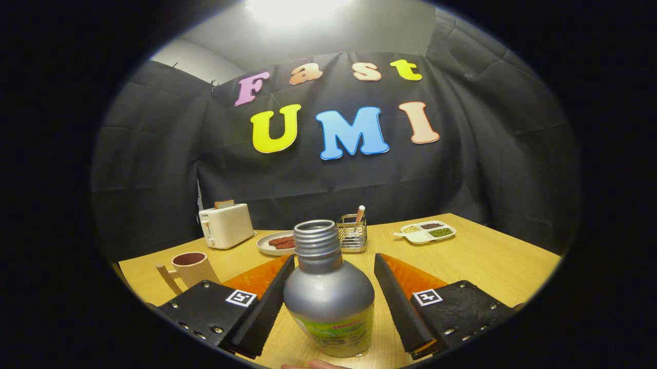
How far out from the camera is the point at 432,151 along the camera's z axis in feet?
2.249

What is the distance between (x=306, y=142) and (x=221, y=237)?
0.620 metres

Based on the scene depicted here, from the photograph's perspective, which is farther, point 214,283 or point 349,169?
point 349,169

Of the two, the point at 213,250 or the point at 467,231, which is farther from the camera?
the point at 213,250

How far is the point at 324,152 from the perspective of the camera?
0.782m

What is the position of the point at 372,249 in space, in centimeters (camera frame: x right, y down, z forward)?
(10.6, 18.0, 41.6)

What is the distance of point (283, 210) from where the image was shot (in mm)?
813

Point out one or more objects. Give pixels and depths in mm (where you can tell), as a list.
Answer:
- wooden table [487, 256]
- cream toaster [226, 225]: 505 mm
- white divided tray [426, 231]: 426 mm
- silver metal bottle [328, 294]: 81 mm
- wire holder [352, 233]
- beige cup [192, 266]

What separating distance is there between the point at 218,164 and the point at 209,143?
0.769 ft

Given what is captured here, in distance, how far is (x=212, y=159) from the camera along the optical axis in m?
0.900

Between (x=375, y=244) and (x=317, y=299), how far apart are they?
0.407m

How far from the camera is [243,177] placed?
85.6cm

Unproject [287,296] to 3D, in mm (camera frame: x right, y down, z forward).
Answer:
(-31, 81, 89)

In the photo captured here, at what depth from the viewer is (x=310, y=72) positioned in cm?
81.8

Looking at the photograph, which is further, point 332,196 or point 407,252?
point 332,196

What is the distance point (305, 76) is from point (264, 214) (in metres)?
1.007

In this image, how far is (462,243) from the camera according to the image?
31.1 cm

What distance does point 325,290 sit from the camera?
8.4 centimetres
